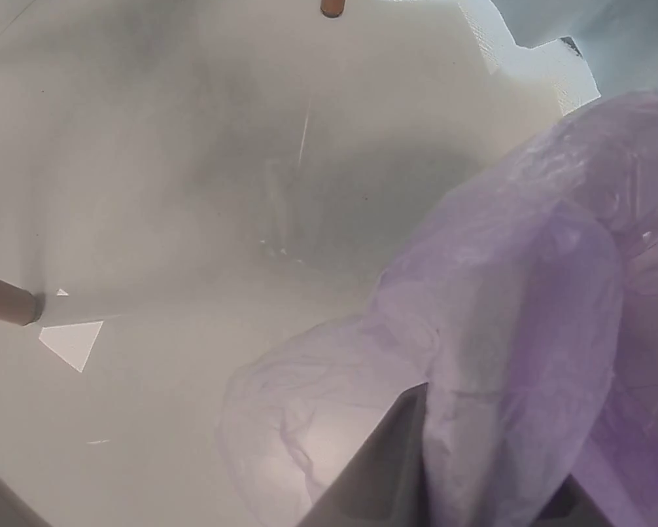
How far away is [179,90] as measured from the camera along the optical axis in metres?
0.31

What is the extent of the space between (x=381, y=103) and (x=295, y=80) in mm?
92

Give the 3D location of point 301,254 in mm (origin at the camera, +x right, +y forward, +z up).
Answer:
(-24, 295, 7)

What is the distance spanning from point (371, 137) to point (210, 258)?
0.18 meters

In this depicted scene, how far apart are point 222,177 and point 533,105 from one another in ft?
1.24

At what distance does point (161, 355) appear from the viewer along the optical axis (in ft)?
0.89

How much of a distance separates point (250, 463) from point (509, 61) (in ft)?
1.73

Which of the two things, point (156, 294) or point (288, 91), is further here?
point (288, 91)

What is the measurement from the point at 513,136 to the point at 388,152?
16.3cm

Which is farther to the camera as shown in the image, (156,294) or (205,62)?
(205,62)

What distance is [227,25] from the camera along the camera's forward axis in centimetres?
32.8

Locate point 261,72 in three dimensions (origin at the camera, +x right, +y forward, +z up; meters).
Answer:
(-0.079, 0.322, 0.187)

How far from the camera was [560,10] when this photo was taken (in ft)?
0.87

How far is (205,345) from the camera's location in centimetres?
27.6

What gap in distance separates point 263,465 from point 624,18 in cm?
61.8

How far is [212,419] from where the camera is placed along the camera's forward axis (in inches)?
10.46

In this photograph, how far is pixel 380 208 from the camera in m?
0.31

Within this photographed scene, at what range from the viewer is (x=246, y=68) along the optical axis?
321 mm

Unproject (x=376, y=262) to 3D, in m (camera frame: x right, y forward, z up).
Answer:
(0.041, 0.299, 0.000)

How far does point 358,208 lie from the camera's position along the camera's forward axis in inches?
12.06
